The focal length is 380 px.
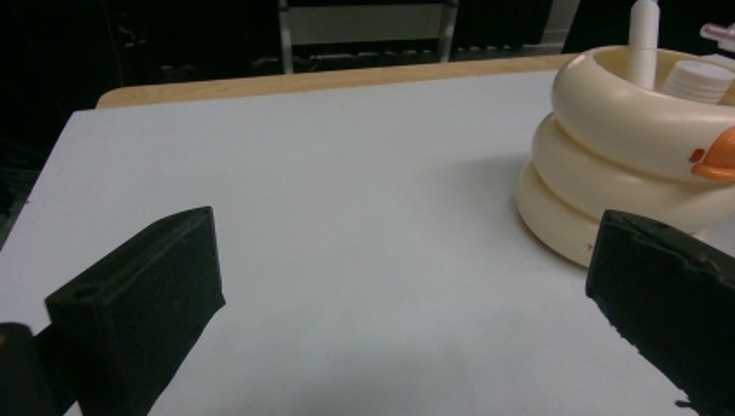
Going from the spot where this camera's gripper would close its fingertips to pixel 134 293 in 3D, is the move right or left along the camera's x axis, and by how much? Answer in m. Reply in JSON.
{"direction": "left", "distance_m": 0.048}

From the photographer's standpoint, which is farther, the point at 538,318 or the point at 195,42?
the point at 195,42

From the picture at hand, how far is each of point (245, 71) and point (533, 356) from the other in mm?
1704

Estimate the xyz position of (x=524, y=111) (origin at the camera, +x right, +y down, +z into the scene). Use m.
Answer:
(0.151, -0.095, 0.364)

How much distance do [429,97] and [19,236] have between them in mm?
331

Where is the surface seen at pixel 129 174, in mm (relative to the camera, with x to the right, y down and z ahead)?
(-164, -24, 257)

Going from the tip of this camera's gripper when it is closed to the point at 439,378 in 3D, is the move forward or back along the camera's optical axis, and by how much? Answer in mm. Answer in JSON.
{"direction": "forward", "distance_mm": 48}

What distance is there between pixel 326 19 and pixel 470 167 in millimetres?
1539

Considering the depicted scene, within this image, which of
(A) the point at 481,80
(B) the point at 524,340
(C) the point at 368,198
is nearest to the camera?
(B) the point at 524,340

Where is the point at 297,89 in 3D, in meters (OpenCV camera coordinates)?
(-0.079, -0.135, 0.423)

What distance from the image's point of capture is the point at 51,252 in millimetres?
203

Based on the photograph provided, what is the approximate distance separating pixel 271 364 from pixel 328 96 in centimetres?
27.1

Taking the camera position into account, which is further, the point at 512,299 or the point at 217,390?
the point at 512,299

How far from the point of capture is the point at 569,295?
7.79 inches

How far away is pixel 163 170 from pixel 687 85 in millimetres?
313

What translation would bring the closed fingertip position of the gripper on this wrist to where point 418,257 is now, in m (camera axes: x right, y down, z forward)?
(0.019, 0.020, 0.100)

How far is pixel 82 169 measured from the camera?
0.850 ft

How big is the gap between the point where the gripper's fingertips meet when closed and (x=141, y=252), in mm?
68

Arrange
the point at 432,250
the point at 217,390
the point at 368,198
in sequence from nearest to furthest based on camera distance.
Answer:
the point at 217,390, the point at 432,250, the point at 368,198

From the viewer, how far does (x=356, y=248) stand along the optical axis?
21.6 cm

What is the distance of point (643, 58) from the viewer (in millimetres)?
197

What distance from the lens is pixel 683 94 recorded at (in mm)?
186

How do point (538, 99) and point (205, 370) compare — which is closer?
point (205, 370)

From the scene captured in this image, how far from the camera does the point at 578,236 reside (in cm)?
19.9

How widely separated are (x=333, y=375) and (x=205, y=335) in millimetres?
62

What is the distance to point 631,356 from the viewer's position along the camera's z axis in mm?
173

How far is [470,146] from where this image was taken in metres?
0.31
